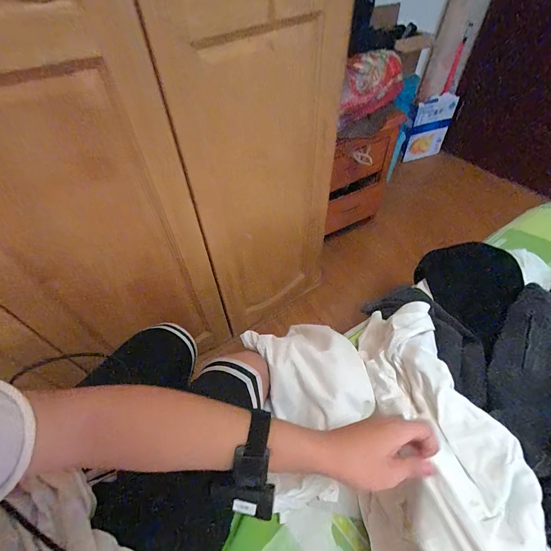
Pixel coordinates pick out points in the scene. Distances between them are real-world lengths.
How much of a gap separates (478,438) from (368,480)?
0.187m

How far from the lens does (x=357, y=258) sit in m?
1.351

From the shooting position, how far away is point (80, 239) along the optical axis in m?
0.655

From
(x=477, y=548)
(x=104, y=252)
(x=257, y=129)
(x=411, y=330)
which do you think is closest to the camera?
(x=477, y=548)

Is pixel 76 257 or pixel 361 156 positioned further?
pixel 361 156

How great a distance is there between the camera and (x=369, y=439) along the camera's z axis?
0.331 meters

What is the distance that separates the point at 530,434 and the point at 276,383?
1.236 ft

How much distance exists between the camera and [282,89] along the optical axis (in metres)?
0.590

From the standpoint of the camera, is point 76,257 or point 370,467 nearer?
point 370,467

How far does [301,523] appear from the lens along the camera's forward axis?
448mm

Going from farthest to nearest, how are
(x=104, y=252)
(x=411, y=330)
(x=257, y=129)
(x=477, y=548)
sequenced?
(x=104, y=252), (x=257, y=129), (x=411, y=330), (x=477, y=548)

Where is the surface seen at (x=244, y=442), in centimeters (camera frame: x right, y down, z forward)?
(-3.2, 17.3, 31.7)

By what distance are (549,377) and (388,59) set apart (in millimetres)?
914

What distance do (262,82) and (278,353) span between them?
19.39 inches

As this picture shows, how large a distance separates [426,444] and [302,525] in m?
0.241

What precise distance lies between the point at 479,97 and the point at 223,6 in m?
1.473

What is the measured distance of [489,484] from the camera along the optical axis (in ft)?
1.206

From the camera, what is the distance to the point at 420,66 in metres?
1.307

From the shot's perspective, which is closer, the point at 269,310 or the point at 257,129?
the point at 257,129

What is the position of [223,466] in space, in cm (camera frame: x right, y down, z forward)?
(-5.5, 20.3, 32.6)

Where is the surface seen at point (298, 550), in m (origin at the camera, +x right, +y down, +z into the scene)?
(0.033, 0.390, 0.433)

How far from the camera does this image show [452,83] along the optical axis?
1.396 meters

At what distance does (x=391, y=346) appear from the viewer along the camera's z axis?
0.497 metres
